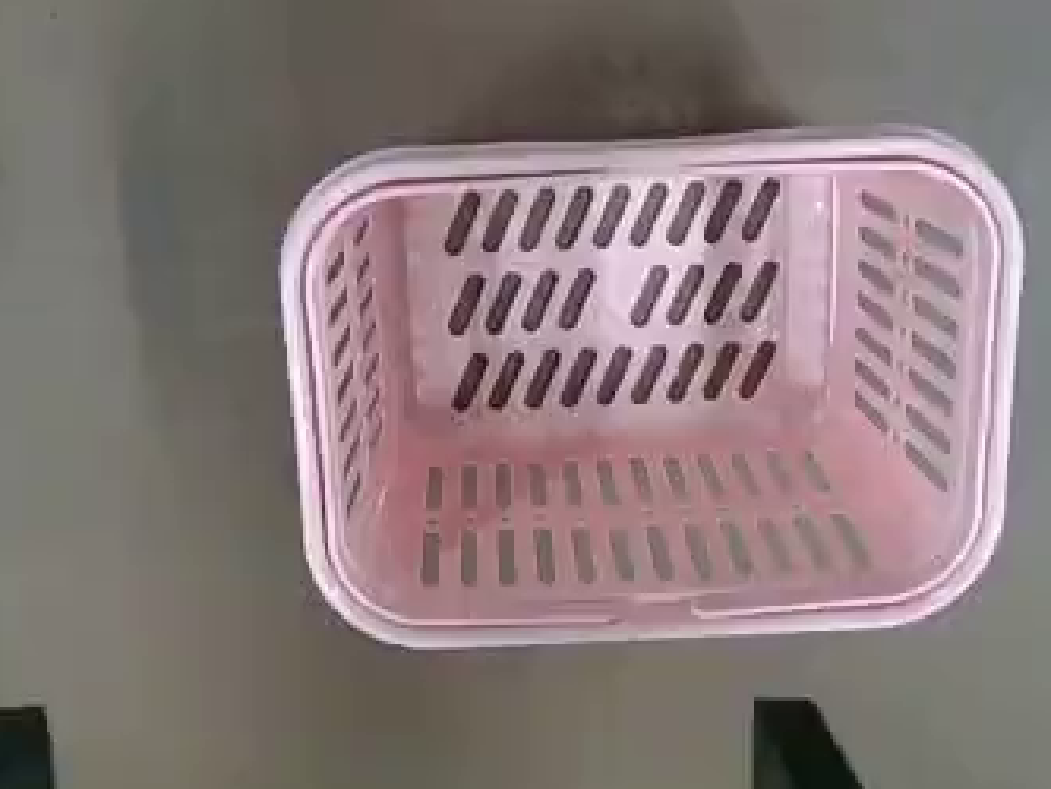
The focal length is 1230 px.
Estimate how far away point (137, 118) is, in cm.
58.8
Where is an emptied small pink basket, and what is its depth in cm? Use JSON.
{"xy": [635, 389], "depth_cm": 62.1}
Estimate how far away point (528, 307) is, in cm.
60.9
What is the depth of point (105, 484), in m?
0.638
